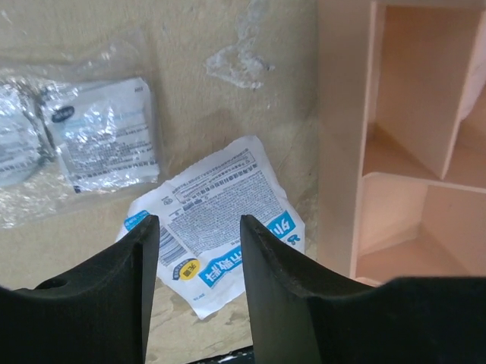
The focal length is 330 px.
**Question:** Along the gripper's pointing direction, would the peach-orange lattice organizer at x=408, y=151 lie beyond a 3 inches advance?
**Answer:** No

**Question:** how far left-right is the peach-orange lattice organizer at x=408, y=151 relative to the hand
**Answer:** 106 millimetres to the right

